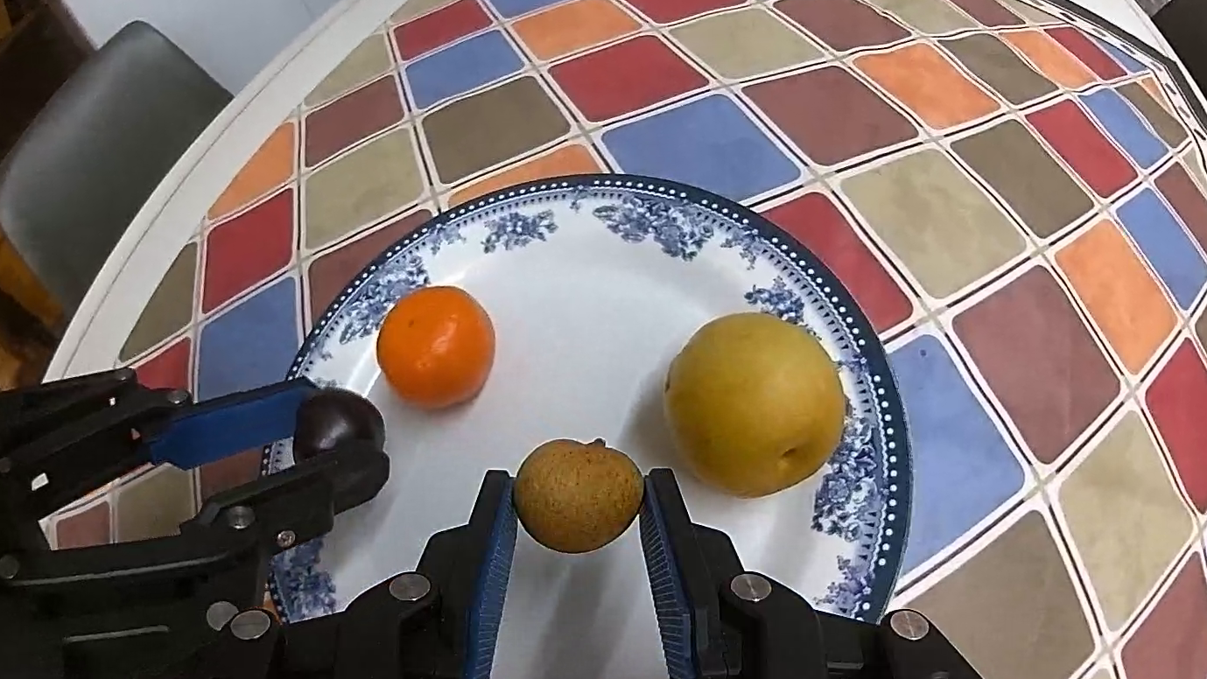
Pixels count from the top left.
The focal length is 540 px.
4 centimetres wide hole, the brown fruit @ (579, 496) pass or not
=> Yes
What's the depth to the brown fruit @ (579, 496)? A rough figure will do. Say it as you would aloud.
=> Eleven centimetres
